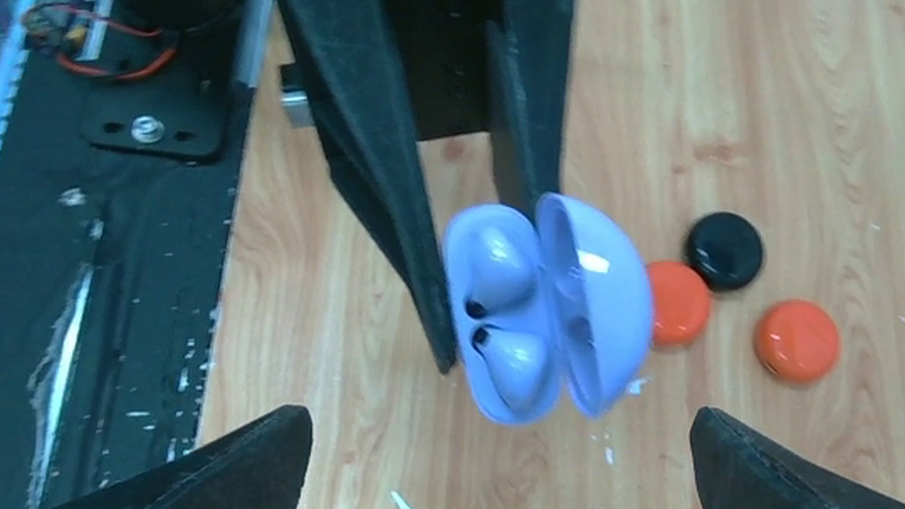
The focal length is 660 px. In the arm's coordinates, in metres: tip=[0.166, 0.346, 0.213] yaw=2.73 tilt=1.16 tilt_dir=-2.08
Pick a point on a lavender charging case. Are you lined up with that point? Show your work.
Lavender charging case: at (575, 330)
Going straight down, the gripper lands at: (499, 424)
Offset right in the image ≈ 0.012 m
Offset up in the image ≈ 0.016 m
Image right, in the arm's axes = (cos(yaw), sin(yaw)) = (cos(2.73), sin(2.73)) = (-0.916, 0.400)
Image up, in the arm's axes = (-sin(yaw), cos(yaw)) = (-0.400, -0.916)
Move = offset right × image right + offset up × image up = 0.012 × (-0.916, 0.400) + 0.016 × (-0.400, -0.916) = (-0.017, -0.010) m
Goal = tip + move = (0.166, 0.346) + (-0.017, -0.010) = (0.149, 0.336) m
Distance to move = √((-0.017)² + (-0.010)²) = 0.01972 m
Lined up (within 0.02 m)? 0.01972 < 0.02, so yes
